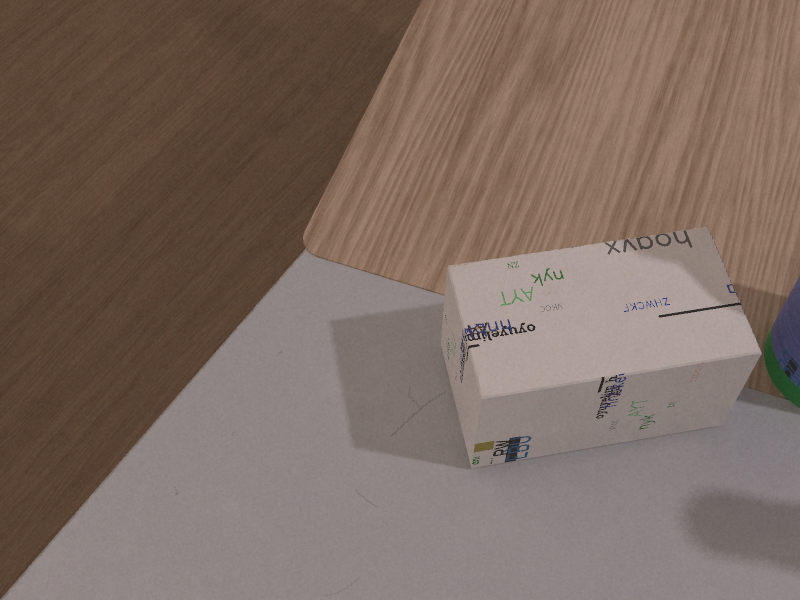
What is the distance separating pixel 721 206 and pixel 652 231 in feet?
0.15

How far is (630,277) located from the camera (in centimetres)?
53.3

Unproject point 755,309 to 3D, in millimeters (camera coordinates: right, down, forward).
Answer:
(194, 5, 612)

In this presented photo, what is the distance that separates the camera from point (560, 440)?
55.0 cm

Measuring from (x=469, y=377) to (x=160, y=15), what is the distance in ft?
5.65

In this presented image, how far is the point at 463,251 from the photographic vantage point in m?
0.63

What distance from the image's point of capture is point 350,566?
20.92 inches

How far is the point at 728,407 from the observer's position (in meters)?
0.56

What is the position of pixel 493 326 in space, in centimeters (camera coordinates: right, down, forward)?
(4.3, 1.2, 51.7)

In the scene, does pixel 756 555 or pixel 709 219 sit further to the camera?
pixel 709 219

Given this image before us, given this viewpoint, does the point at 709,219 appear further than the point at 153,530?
Yes

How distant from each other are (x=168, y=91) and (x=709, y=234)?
1.57 metres

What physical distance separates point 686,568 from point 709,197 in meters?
0.23

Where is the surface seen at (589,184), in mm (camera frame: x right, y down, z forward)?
(111, -68, 659)

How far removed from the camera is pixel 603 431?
0.55 meters

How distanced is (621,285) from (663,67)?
0.781 feet

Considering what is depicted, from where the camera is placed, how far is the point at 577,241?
2.087 ft

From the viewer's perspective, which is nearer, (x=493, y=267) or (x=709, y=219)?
(x=493, y=267)

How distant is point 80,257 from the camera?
1775 millimetres

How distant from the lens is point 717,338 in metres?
0.52

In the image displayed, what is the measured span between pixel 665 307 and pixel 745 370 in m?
0.05
